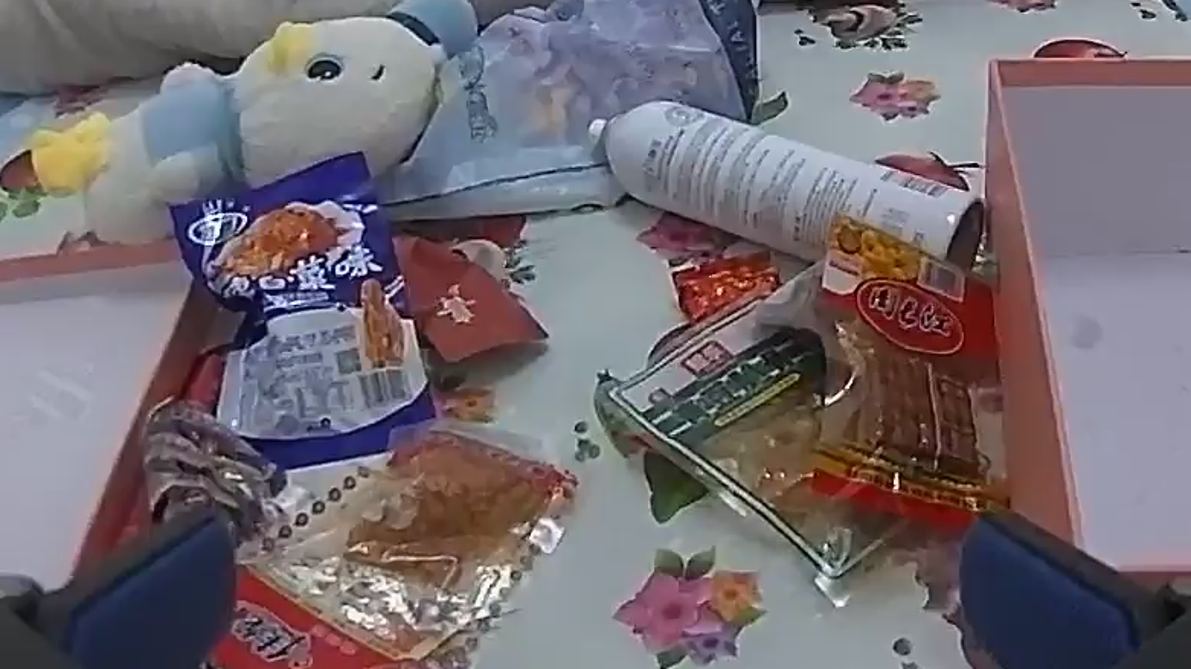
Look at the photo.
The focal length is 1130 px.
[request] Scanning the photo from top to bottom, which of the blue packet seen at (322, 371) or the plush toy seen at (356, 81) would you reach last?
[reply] the blue packet
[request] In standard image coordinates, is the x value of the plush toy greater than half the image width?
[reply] no
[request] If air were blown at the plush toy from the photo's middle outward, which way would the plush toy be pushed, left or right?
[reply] left
